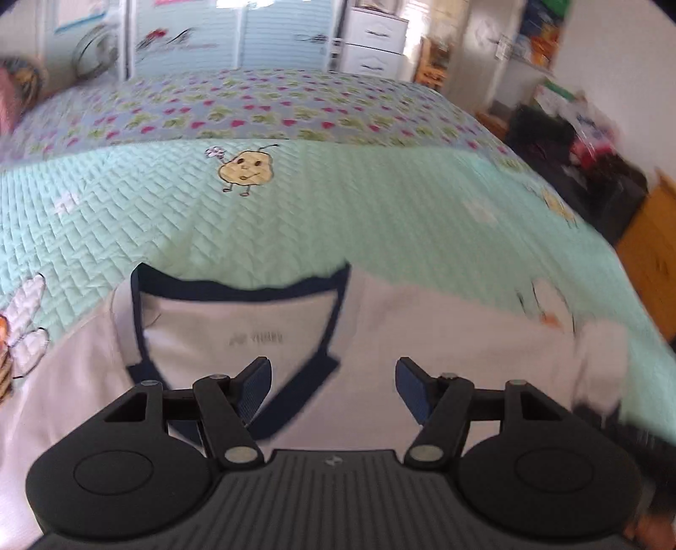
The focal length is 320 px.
distance from camera to the white polo shirt near x=402, y=334 (cm)? 23.6
How much more remote from the camera is the mint green quilt near x=338, y=212 than the navy collar near x=243, y=295 (cm)? 10.2
Who's closer to the camera, pixel x=347, y=499 or pixel x=419, y=28? pixel x=347, y=499
